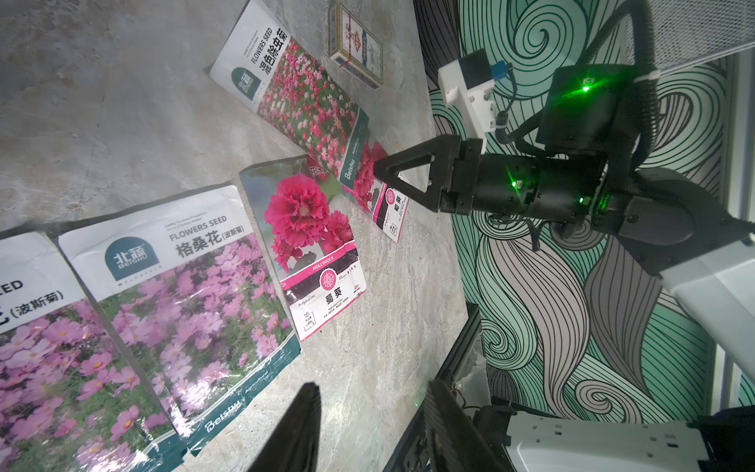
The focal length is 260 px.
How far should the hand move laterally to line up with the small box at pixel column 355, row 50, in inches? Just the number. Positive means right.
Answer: -0.9
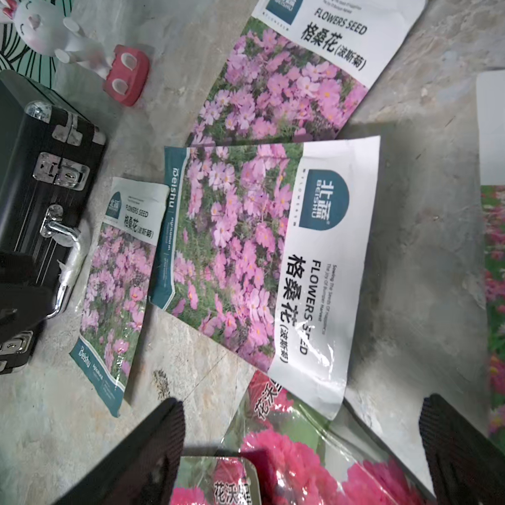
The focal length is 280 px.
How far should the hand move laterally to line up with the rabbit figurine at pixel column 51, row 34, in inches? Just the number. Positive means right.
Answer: -8.7
